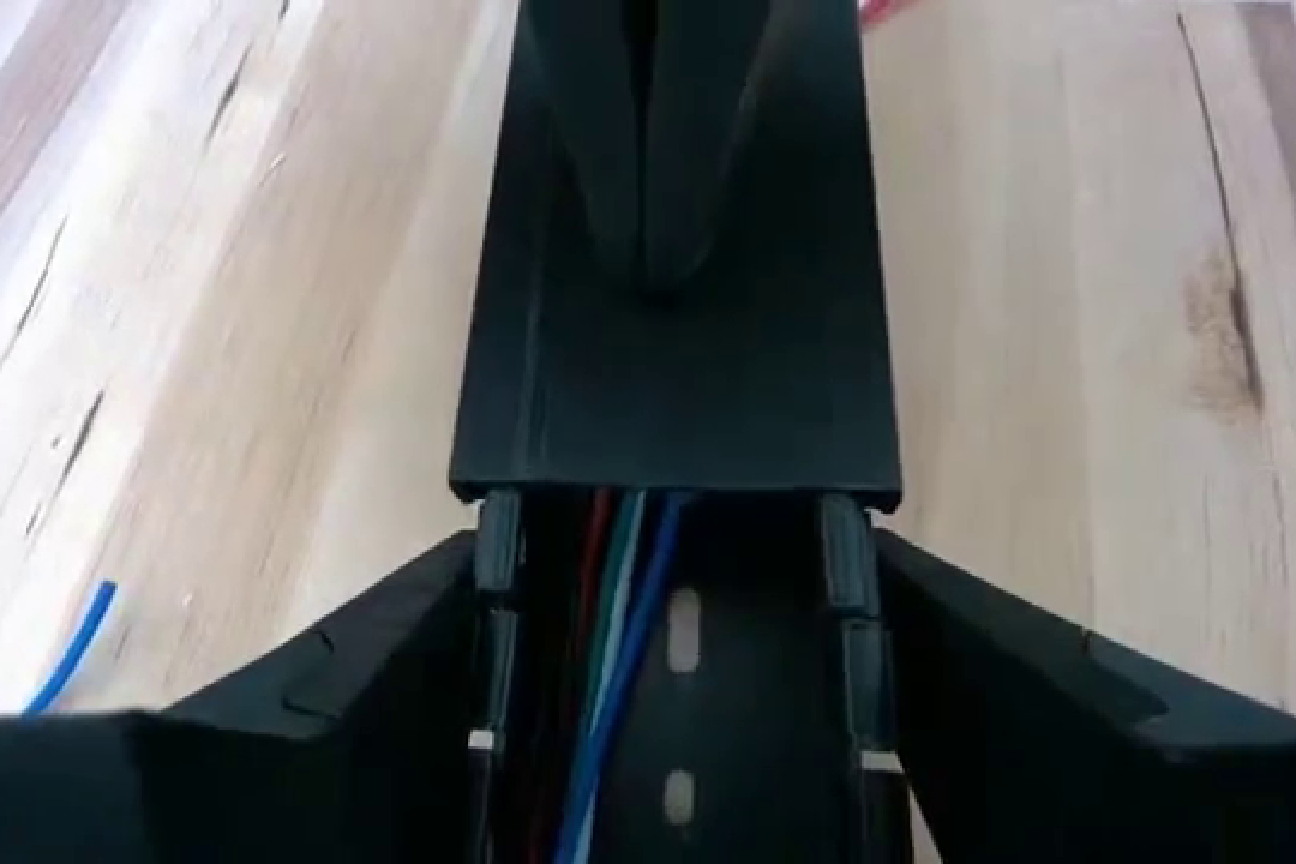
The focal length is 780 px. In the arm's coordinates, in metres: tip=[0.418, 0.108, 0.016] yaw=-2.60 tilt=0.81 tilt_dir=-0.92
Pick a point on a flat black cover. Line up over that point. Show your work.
Flat black cover: pixel (678, 313)
Going straight down, the gripper lands at: (681, 576)
Error right in the picture: about 0.001 m
Error up in the picture: about 0.025 m
Picture right, in the arm's axes = (cos(yaw), sin(yaw)) = (cos(-2.60), sin(-2.60)) = (-0.857, -0.516)
Picture up, in the arm's axes = (-sin(yaw), cos(yaw)) = (0.516, -0.857)
Move = error right * picture right + error up * picture up = 0.001 * (-0.857, -0.516) + 0.025 * (0.516, -0.857) = (0.012, -0.022) m
Goal = tip + move = (0.418, 0.108) + (0.012, -0.022) = (0.430, 0.086) m
Distance to move = sqrt(0.012^2 + (-0.022)^2) = 0.025 m
Lined up before moving (within 0.02 m)? 0.025 >= 0.02, so no
